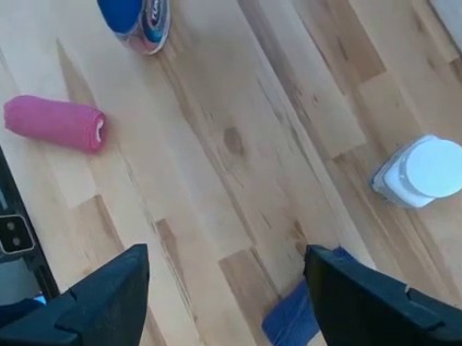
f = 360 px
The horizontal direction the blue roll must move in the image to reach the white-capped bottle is right.
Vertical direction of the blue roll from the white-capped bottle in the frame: down
